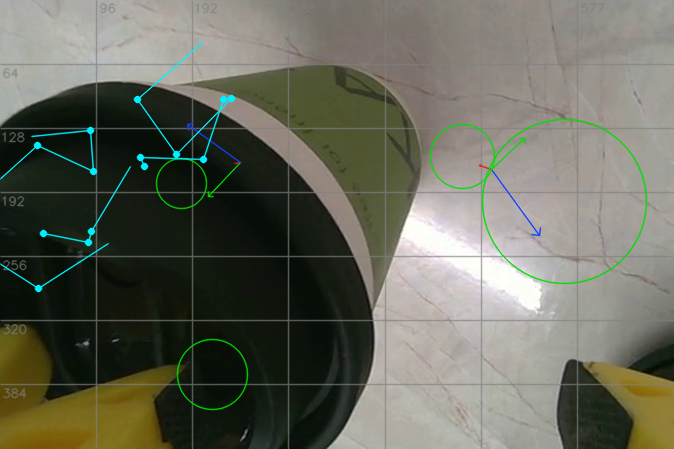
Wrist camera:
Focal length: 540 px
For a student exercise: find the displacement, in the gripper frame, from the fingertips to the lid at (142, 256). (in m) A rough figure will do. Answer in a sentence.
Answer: Relative to the jaws and in their own frame, the lid at (142, 256) is 0.03 m to the left, 0.03 m up and 0.00 m back.
